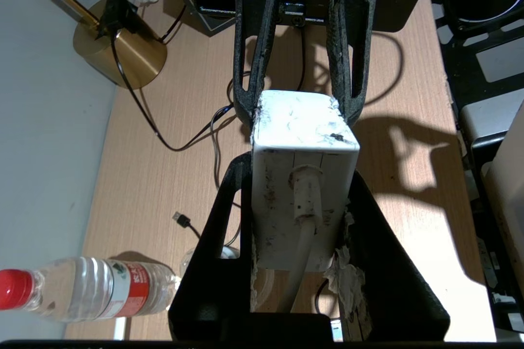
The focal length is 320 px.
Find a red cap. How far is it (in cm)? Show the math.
Pixel: (8, 290)
Endpoints: (8, 269), (8, 309)
Apparent size = 309 − 269 = 40 px
Actual size ≈ 3.4 cm
Depth = focal length × actual size / apparent size = 320 × 3.4 / 40 = 27.2 cm
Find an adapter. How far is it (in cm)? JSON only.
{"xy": [302, 194], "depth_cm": 8.3}
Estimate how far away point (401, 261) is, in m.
0.077
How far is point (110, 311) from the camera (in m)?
0.346
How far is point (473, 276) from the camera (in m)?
0.326
